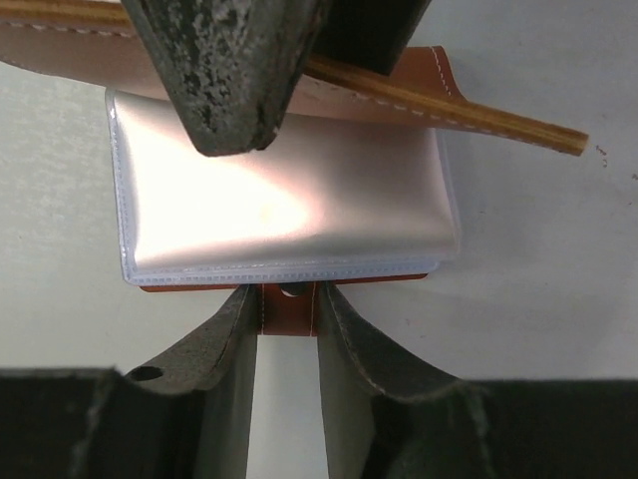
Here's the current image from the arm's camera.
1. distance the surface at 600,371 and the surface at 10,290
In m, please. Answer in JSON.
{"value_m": 0.227}
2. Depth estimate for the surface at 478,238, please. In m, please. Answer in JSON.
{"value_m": 0.156}
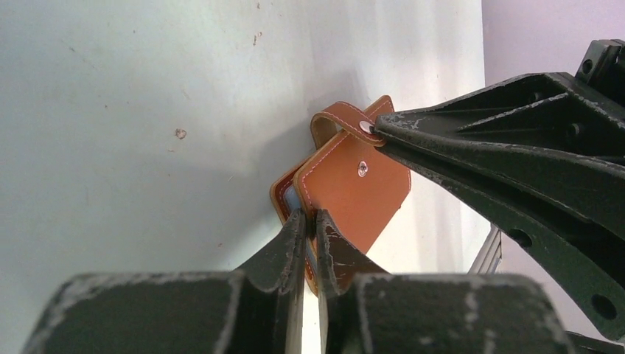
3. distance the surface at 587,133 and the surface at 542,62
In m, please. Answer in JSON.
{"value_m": 0.492}
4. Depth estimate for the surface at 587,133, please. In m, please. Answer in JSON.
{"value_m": 0.119}
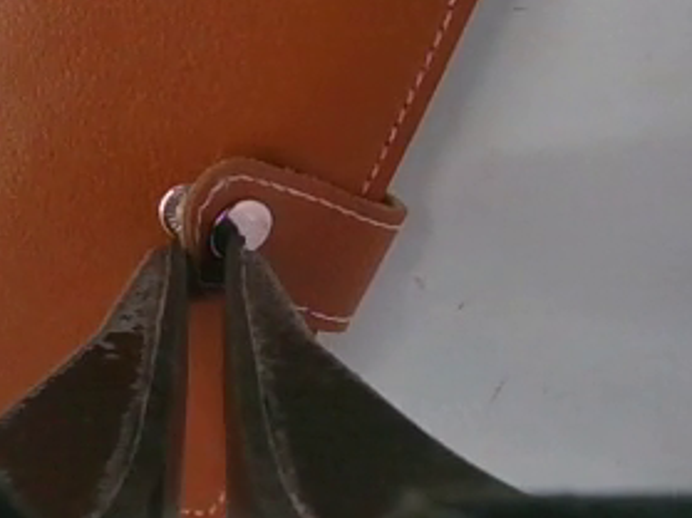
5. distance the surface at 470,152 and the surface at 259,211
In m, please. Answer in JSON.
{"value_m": 0.043}
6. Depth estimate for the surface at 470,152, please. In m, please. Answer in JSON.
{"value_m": 0.173}
